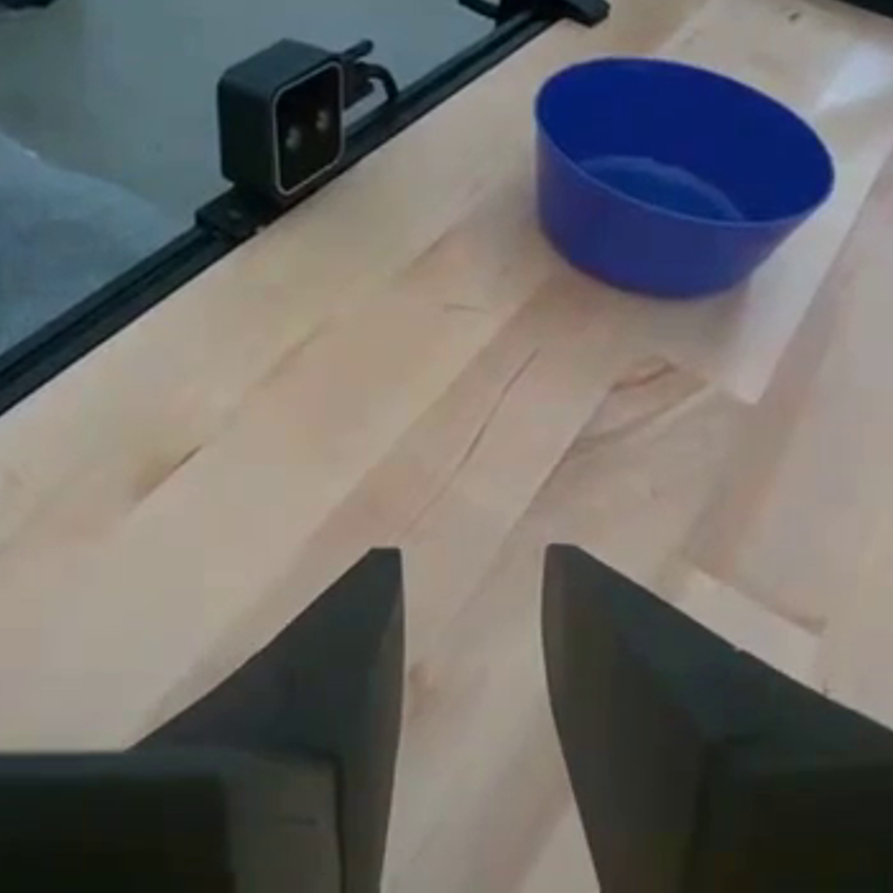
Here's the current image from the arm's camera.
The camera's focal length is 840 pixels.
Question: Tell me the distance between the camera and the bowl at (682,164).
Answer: about 0.377 metres

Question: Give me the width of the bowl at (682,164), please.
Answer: about 0.114 metres

